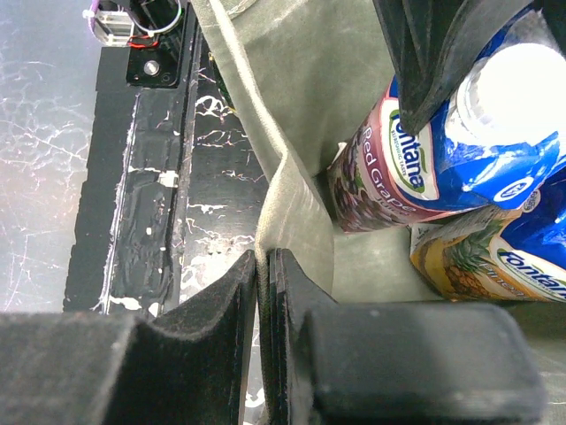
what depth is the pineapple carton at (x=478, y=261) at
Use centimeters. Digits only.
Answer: 26.2
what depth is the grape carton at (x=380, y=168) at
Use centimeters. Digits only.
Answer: 21.2
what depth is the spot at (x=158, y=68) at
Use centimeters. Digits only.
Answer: 45.5
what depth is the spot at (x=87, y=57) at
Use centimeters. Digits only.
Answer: 47.1
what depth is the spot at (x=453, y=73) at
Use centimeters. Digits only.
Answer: 12.9
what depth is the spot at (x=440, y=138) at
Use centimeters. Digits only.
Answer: 15.3
